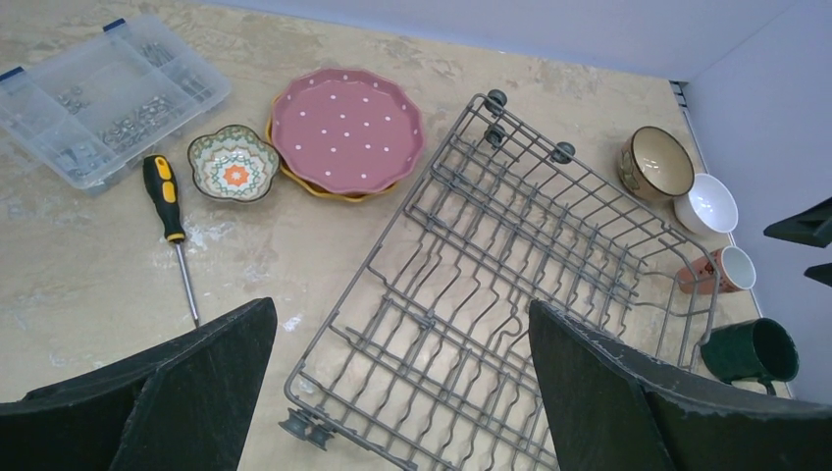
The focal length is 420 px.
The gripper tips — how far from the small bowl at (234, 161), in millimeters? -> Measured at the fingertips, my distance to the small bowl at (234, 161) is 436 mm.
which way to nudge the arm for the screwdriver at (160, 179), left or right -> To grasp the screwdriver at (160, 179), the jaws have to slide left.
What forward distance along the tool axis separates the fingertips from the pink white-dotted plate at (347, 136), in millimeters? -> The approach depth from the fingertips to the pink white-dotted plate at (347, 136) is about 387 mm.
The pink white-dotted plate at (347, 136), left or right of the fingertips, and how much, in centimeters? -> The off-center distance of the pink white-dotted plate at (347, 136) from the gripper centerline is 8.9 cm to the left.
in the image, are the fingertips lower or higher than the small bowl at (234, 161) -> The fingertips are lower in the image.
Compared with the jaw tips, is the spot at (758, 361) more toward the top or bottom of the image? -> The spot at (758, 361) is closer to the bottom edge than the jaw tips.
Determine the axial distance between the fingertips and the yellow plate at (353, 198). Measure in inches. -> The forward offset of the yellow plate at (353, 198) from the gripper's fingertips along the tool axis is 12.4 in.
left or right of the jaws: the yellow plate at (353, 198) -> To grasp the yellow plate at (353, 198), the jaws have to slide left.
